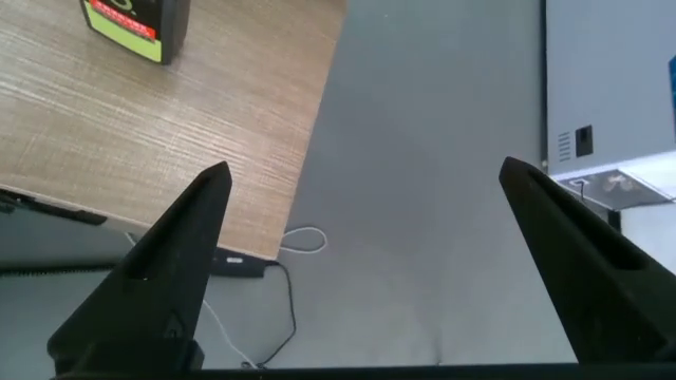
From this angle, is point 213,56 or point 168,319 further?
point 213,56

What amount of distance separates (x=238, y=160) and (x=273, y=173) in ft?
0.11

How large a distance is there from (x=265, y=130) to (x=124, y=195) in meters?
0.12

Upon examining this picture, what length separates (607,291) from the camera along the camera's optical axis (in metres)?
0.07

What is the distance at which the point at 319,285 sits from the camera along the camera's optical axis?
1.14 metres

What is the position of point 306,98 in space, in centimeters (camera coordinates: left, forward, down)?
(2.9, 34.0, -8.8)

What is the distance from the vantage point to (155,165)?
0.27m

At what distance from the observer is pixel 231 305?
1006 mm

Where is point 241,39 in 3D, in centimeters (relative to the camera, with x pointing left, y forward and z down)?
(8.7, 31.6, -13.6)

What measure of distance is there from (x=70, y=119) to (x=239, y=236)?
14.9 centimetres

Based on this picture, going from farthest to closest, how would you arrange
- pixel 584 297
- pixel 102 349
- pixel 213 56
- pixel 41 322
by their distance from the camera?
pixel 41 322, pixel 213 56, pixel 584 297, pixel 102 349

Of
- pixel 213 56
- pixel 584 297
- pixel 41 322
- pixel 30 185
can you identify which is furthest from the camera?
pixel 41 322

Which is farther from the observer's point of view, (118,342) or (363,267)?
(363,267)

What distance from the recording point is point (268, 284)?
1.06 m

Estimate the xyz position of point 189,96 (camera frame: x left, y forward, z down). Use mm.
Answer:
(122, 288, -76)

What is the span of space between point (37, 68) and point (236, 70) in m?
0.14

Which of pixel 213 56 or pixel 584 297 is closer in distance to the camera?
pixel 584 297

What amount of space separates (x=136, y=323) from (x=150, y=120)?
0.24 meters

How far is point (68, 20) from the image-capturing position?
25.4cm

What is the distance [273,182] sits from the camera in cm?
31.2

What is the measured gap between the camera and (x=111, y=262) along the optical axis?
873 millimetres

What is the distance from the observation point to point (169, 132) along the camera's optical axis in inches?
10.89

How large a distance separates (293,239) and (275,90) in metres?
0.84
